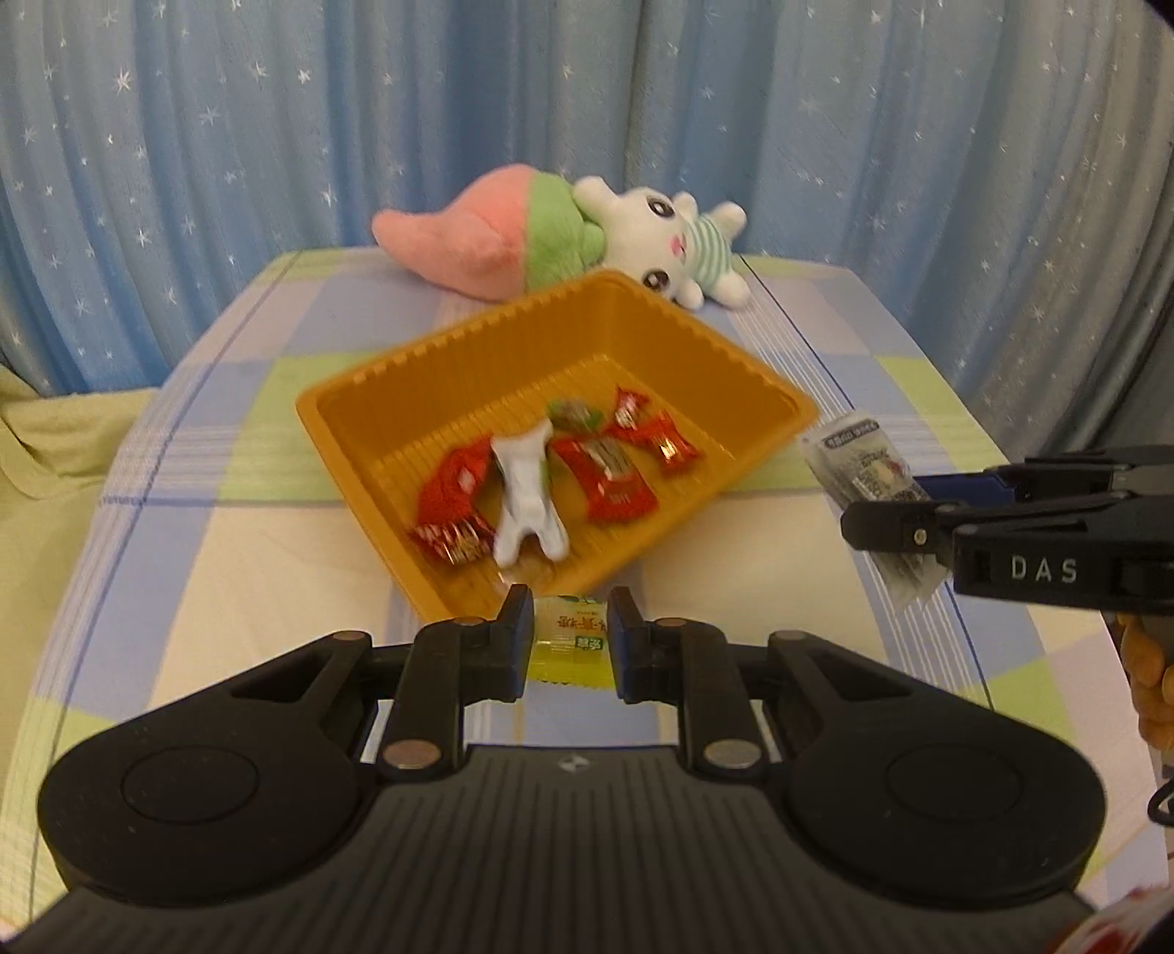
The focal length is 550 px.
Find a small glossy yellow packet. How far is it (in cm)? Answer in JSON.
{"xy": [569, 654], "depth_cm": 13.5}
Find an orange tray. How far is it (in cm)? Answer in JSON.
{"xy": [381, 425], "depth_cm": 35.9}
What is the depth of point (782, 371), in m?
0.472
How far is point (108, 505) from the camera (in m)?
0.325
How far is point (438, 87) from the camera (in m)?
0.565
